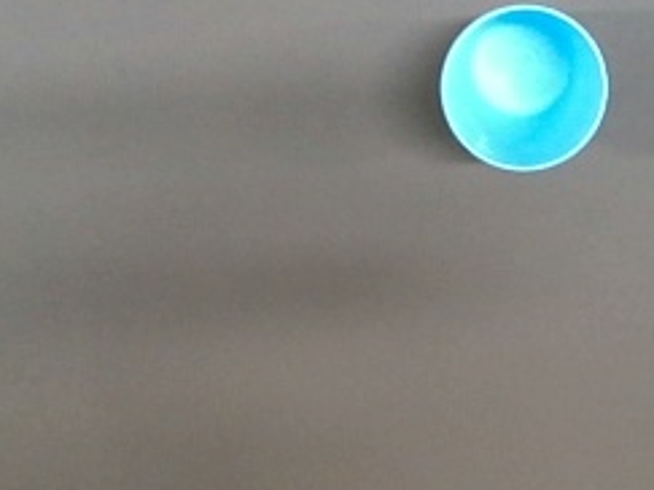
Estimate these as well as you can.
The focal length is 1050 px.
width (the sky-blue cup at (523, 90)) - 8.2 cm
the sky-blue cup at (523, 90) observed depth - 54.0 cm
